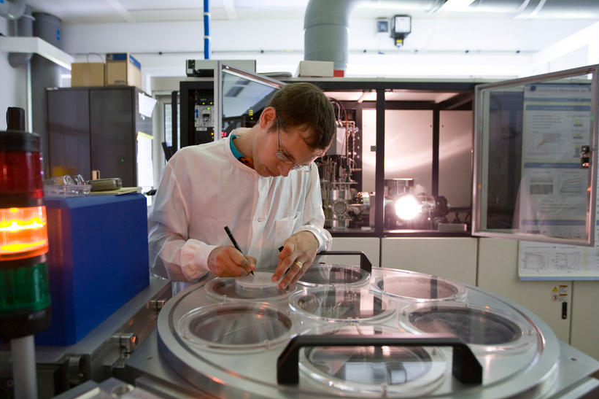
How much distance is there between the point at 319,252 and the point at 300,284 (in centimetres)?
22

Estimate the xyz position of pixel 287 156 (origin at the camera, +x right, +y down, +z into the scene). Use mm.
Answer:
(-38, -123, 1049)

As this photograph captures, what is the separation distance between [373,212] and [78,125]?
317 cm

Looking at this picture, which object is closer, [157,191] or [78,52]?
[157,191]

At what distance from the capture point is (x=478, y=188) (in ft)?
8.22

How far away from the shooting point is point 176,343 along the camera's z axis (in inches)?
20.7

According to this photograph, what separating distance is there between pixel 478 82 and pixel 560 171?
792mm

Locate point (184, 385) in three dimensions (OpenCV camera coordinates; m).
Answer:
(-0.15, 0.24, 0.46)

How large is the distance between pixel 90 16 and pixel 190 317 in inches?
186

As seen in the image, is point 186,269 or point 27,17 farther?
point 27,17

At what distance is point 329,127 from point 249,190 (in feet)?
1.29

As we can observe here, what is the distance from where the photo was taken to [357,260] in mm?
2142

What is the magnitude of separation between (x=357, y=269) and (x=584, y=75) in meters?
2.18

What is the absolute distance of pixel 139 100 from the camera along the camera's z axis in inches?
147

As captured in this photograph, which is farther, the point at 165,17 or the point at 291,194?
the point at 165,17

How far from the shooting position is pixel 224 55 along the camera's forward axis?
14.2ft

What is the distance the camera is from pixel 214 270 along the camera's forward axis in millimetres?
885

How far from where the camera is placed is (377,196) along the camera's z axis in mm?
2417

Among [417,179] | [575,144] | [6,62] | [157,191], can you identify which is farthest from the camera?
[6,62]

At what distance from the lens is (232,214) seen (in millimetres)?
1251

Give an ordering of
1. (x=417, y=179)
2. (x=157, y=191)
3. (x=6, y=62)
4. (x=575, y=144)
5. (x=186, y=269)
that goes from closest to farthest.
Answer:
(x=186, y=269)
(x=157, y=191)
(x=575, y=144)
(x=417, y=179)
(x=6, y=62)

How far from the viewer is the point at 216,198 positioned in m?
1.24

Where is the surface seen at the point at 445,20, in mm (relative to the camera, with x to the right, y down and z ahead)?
(1668, -2067, 4327)
